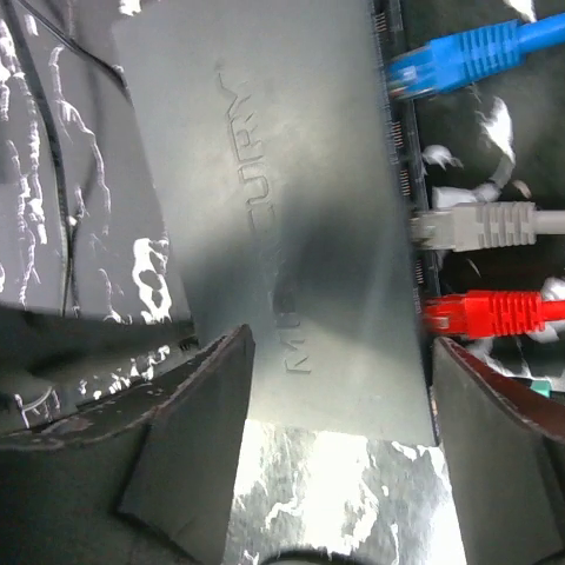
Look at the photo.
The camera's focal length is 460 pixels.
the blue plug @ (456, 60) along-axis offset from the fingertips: 44mm
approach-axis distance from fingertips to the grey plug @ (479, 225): 18mm
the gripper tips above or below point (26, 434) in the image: above
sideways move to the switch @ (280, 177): 18mm to the left
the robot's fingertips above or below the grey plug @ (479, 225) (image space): below
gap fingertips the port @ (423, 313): 30mm
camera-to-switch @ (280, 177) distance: 148mm
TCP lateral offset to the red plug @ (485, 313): 43mm to the right
